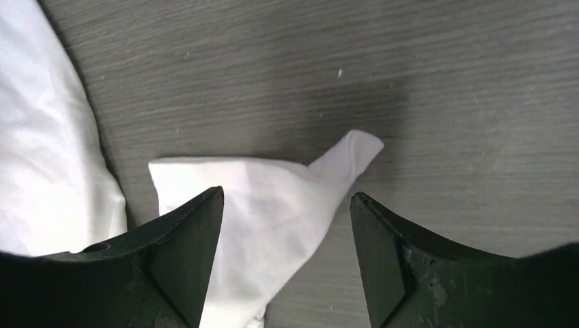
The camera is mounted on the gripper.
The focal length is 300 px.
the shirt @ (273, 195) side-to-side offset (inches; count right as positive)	-0.3
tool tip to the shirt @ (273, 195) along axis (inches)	0.7
